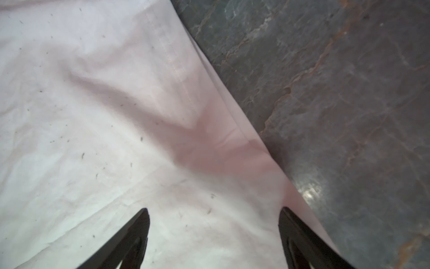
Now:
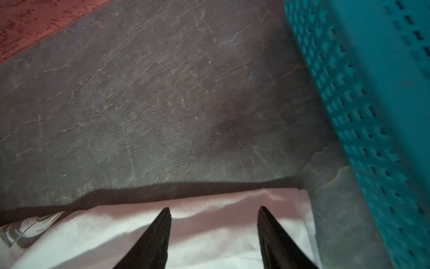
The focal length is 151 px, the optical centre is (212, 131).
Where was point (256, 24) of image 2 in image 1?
out of view
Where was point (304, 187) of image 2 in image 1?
out of view
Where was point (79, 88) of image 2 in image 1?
out of view
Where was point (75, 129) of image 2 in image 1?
out of view
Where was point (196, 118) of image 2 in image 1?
out of view
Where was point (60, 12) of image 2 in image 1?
out of view
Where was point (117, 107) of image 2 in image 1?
out of view
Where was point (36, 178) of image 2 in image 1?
out of view
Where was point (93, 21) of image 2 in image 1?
out of view
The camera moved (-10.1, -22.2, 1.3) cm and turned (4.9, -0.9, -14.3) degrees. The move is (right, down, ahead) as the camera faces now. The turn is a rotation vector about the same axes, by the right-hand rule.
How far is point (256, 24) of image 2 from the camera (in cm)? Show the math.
Match in image 1: out of view, so can't triangulate
Depth ≈ 16.5 cm
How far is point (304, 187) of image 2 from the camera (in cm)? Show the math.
Match in image 1: out of view, so can't triangulate
Depth ≈ 13.7 cm
